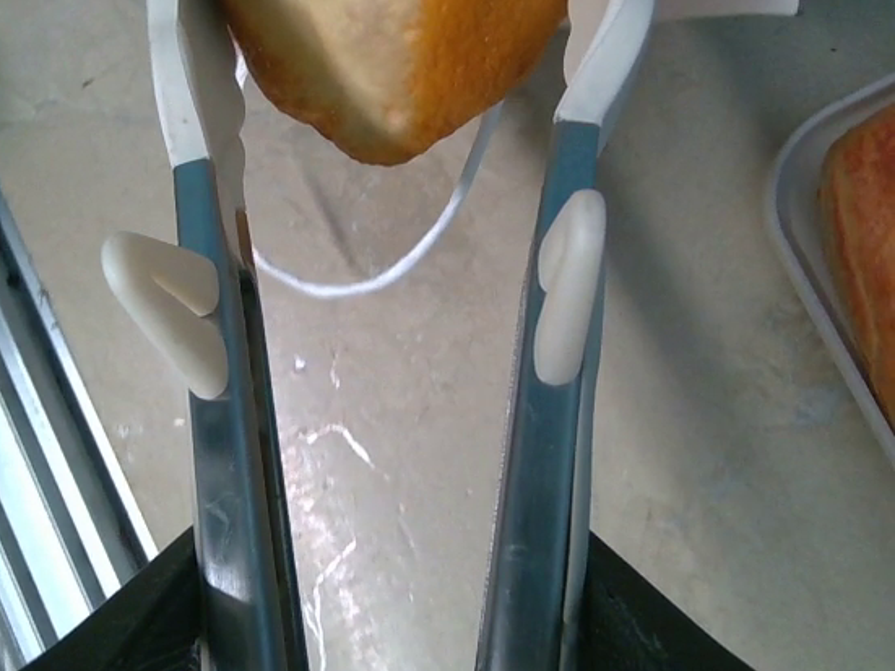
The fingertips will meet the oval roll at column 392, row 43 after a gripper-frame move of 0.1 centimetres to the right, 6.6 centimetres up and 5.7 centimetres forward.
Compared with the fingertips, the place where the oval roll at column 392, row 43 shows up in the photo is higher.
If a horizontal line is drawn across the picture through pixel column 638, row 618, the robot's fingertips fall above it.
